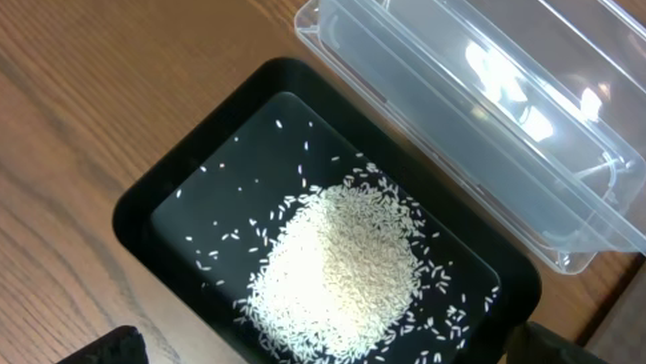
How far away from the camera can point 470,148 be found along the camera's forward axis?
334 millimetres

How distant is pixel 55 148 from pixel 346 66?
0.245 meters

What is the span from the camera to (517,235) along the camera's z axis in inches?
14.13

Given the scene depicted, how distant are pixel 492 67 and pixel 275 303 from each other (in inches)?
11.17

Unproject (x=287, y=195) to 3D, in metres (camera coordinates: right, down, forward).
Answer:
(-0.029, 0.011, 0.346)

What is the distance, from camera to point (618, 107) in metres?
0.356

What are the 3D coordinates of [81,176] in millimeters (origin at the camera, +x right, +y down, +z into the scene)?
(-187, -4, 334)

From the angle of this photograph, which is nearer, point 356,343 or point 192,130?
point 356,343

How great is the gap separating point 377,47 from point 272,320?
0.217m

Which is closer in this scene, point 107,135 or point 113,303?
point 113,303

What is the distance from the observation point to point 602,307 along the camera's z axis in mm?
357

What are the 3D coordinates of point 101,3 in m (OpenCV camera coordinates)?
(-0.190, -0.153, 0.373)

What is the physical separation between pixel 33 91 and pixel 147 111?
90 millimetres

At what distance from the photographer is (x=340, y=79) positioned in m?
0.377

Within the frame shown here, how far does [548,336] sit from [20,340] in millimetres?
347

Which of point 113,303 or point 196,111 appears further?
point 196,111

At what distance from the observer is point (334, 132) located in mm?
364

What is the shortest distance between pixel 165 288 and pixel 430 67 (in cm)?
24.4

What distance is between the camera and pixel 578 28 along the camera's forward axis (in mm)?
338

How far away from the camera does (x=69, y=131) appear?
1.122ft

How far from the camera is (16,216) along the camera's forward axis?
321 mm
